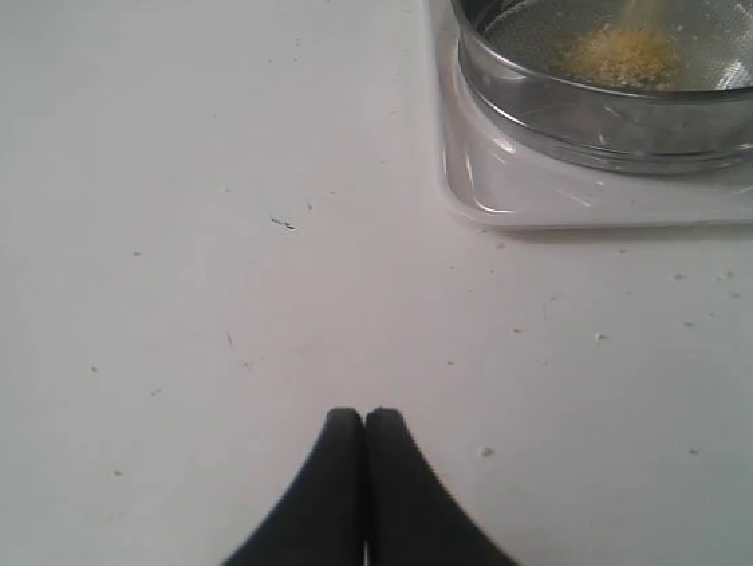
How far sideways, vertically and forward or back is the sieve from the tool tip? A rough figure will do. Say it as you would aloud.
Right: fifteen centimetres, up: four centimetres, forward: eighteen centimetres.
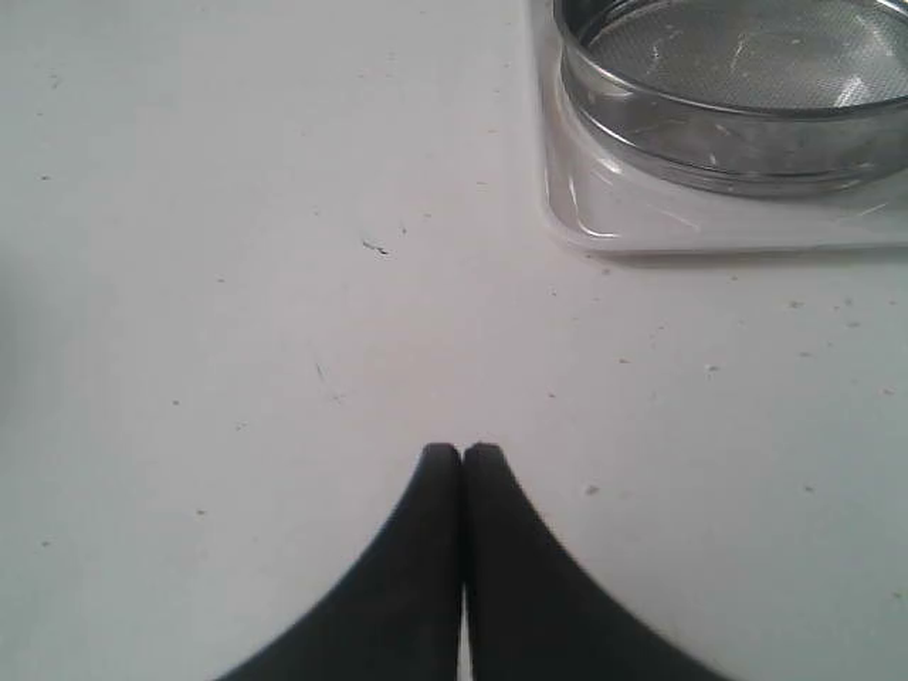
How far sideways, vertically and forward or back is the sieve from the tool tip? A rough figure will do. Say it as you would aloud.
Right: ten centimetres, up: four centimetres, forward: twenty centimetres.
